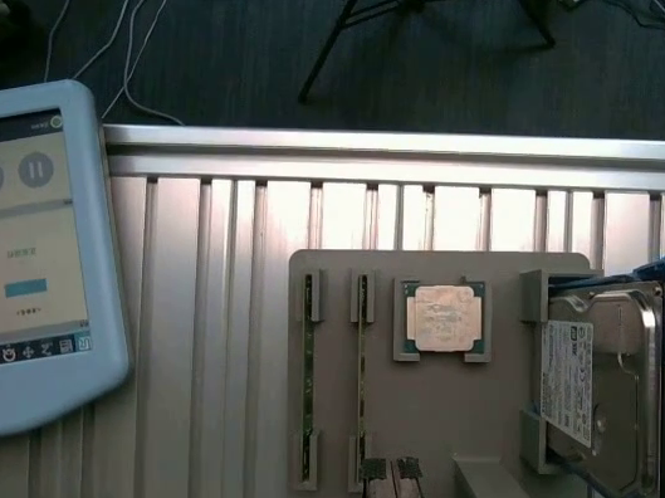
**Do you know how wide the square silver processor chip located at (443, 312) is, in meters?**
About 0.050 meters

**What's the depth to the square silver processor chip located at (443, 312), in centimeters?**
About 32.8 centimeters

